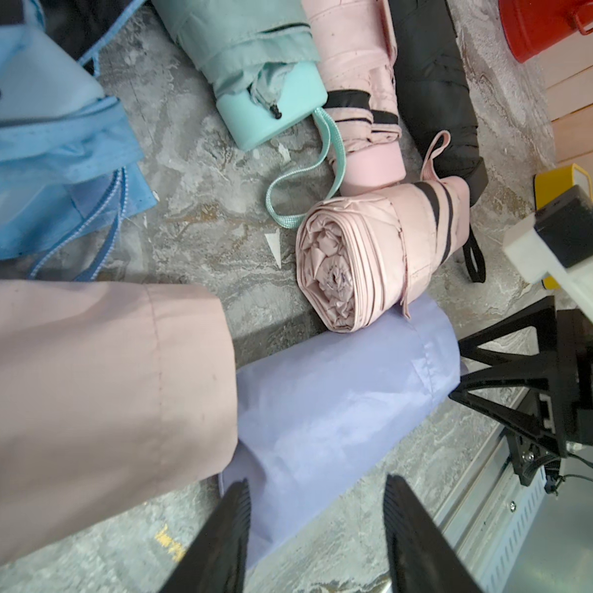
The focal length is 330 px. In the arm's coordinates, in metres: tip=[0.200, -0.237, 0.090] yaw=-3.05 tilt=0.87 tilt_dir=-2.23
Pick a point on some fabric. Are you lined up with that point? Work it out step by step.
Fabric: at (314, 411)
Where the gripper would land if it went straight down: (246, 453)
Offset right in the picture ~ 0.029 m
Offset up in the picture ~ 0.012 m
Picture right, in the arm's axes = (cos(yaw), sin(yaw)) = (cos(-3.05), sin(-3.05)) = (-0.996, -0.091)
Picture up, in the arm's axes = (-sin(yaw), cos(yaw)) = (0.091, -0.996)
Move = offset right * picture right + offset up * picture up = 0.029 * (-0.996, -0.091) + 0.012 * (0.091, -0.996) = (-0.028, -0.015) m
Target = tip + move = (0.200, -0.237) + (-0.028, -0.015) = (0.172, -0.252) m
Length of the move = sqrt((-0.028)**2 + (-0.015)**2) = 0.032 m
Lined up (within 0.02 m)? 0.032 >= 0.02, so no
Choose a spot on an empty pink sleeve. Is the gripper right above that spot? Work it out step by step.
Empty pink sleeve: at (32, 400)
Where the gripper would land if it went straight down: (246, 453)
Offset right in the picture ~ -0.066 m
Offset up in the picture ~ 0.025 m
Picture right, in the arm's axes = (cos(yaw), sin(yaw)) = (cos(-3.05), sin(-3.05)) = (-0.996, -0.091)
Picture up, in the arm's axes = (-sin(yaw), cos(yaw)) = (0.091, -0.996)
Move = offset right * picture right + offset up * picture up = -0.066 * (-0.996, -0.091) + 0.025 * (0.091, -0.996) = (0.068, -0.019) m
Target = tip + move = (0.200, -0.237) + (0.068, -0.019) = (0.268, -0.256) m
Length of the move = sqrt(0.068**2 + (-0.019)**2) = 0.071 m
Lined up (within 0.02 m)? 0.071 >= 0.02, so no
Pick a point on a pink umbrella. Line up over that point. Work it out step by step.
Pink umbrella: at (364, 256)
Where the gripper would land if it went straight down: (246, 453)
Offset right in the picture ~ 0.052 m
Offset up in the picture ~ 0.079 m
Picture right, in the arm's axes = (cos(yaw), sin(yaw)) = (cos(-3.05), sin(-3.05)) = (-0.996, -0.091)
Picture up, in the arm's axes = (-sin(yaw), cos(yaw)) = (0.091, -0.996)
Move = offset right * picture right + offset up * picture up = 0.052 * (-0.996, -0.091) + 0.079 * (0.091, -0.996) = (-0.045, -0.083) m
Target = tip + move = (0.200, -0.237) + (-0.045, -0.083) = (0.155, -0.320) m
Length of the move = sqrt((-0.045)**2 + (-0.083)**2) = 0.094 m
Already lined up (within 0.02 m)? 0.094 >= 0.02, so no
